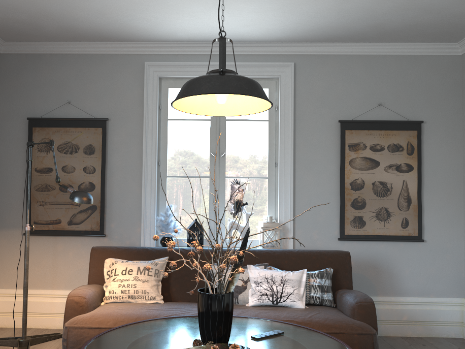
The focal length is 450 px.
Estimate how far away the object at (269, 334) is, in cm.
239.3
